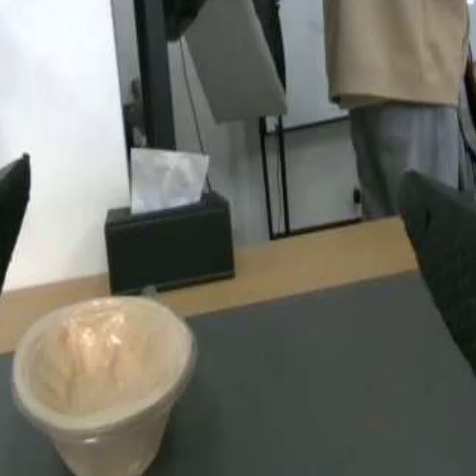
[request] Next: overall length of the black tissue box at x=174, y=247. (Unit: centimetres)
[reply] The span of the black tissue box at x=174, y=247 along its longest direction is 19.5 centimetres.
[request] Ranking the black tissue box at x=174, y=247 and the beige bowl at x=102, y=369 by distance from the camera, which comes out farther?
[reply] Of the black tissue box at x=174, y=247 and the beige bowl at x=102, y=369, the camera is farther from the black tissue box.
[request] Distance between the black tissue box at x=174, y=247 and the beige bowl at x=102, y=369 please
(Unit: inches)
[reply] As the crow flies, the black tissue box at x=174, y=247 to the beige bowl at x=102, y=369 is 11.4 inches.
